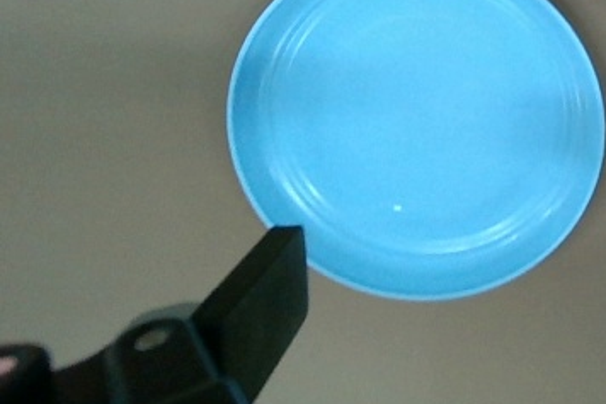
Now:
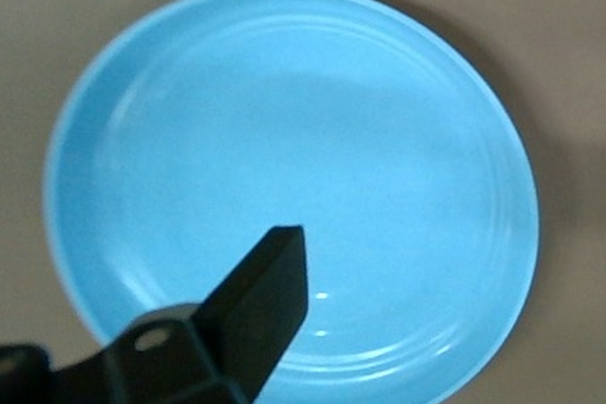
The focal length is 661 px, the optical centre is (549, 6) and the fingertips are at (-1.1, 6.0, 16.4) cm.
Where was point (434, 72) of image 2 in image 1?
[519, 13]
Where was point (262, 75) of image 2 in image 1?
[382, 21]
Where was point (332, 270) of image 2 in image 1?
[438, 172]
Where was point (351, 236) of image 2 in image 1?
[451, 145]
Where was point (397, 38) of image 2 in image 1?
out of view
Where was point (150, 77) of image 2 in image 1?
[298, 27]
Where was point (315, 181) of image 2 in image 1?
[426, 102]
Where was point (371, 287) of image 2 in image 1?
[468, 185]
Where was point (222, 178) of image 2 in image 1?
[353, 104]
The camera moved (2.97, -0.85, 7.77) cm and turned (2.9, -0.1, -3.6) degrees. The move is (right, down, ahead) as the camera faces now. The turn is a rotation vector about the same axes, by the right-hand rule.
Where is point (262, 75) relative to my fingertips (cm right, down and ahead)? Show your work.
In image 1: (382, 21)
Lens distortion: small
Without the rotation = (382, 21) rotated by (-2.9, 0.1, 3.6) degrees = (381, 44)
Shift in x = 381 − 262 = 119 px
Pixels from centre = 381 − 549 = -168 px
Depth = (focal length × move right − pixels from centre × move ahead) ÷ shift = (661 × 2.97 − (-168) × 7.77) ÷ 119 = (1963.17 − (-1305.36)) ÷ 119 = 3268.53 ÷ 119 = 27.5 cm
Right of the camera = (x − centre x) × depth ÷ focal length = (262 − 549) × 27.5 ÷ 661 = -11.9 cm
Down from the camera = (y − centre y) × depth ÷ focal length = (75 − 6) × 27.5 ÷ 661 = 2.9 cm
From the fingertips = (right, down, depth) − fingertips = (-11.9, 2.9, 27.5) − (-1.1, 6.0, 16.4) = (-10.8, -3.1, 11.1) cm
If I closed now, would that point be between the fingertips? no
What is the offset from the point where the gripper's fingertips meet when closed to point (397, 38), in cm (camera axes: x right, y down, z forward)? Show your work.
In image 1: out of view, so can't triangulate
Depth ≈ 26.6 cm
Right of the camera = (x − centre x) × depth ÷ focal length = (397 − 549) × 26.6 ÷ 661 = -6.1 cm
Down from the camera = (y − centre y) × depth ÷ focal length = (38 − 6) × 26.6 ÷ 661 = 1.3 cm
From the fingertips = (right, down, depth) − fingertips = (-6.1, 1.3, 26.6) − (-1.1, 6.0, 16.4) = (-5.0, -4.7, 10.2) cm
If I closed now, would that point be between the fingertips? no
